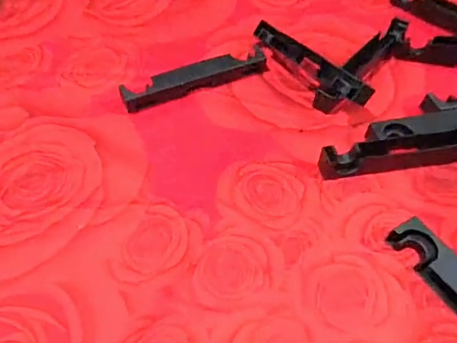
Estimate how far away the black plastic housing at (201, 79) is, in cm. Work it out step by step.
Edges: (121, 100), (265, 56)
Real span ≈ 19.5 cm
Apparent span = √((265 - 121)² + (100 - 56)²) = 151 px
Focal length ≈ 400 px
Depth = focal length × real span / apparent span = 400 × 19.5 / 151 = 51.7 cm
